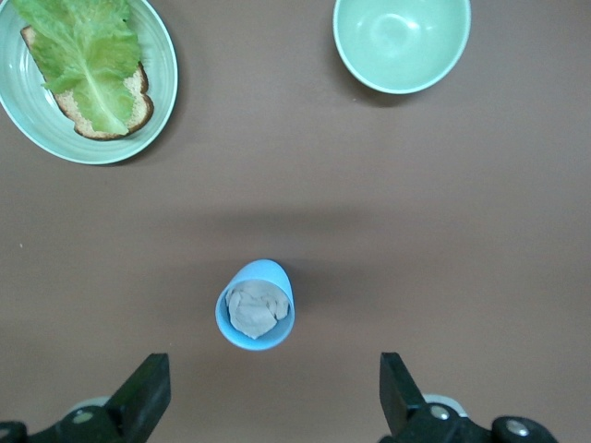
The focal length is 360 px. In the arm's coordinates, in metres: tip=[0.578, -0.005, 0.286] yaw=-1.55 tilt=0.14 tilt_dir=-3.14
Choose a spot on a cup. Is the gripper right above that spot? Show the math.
Cup: pixel (263, 269)
Where the gripper would land: (290, 224)
Offset right in the image ≈ -0.028 m
Offset up in the image ≈ -0.036 m
Image right, in the arm's axes = (cos(yaw), sin(yaw)) = (cos(-1.55), sin(-1.55)) = (0.021, -1.000)
Image up, in the arm's axes = (-sin(yaw), cos(yaw)) = (1.000, 0.021)
Move = offset right · image right + offset up · image up = -0.028 · (0.021, -1.000) + (-0.036) · (1.000, 0.021) = (-0.037, 0.027) m
Target = tip + move = (0.578, -0.005) + (-0.037, 0.027) = (0.541, 0.022) m
Length of the move = √((-0.037)² + 0.027²) = 0.046 m
Lined up (within 0.02 m)? 0.046 ≥ 0.02, so no
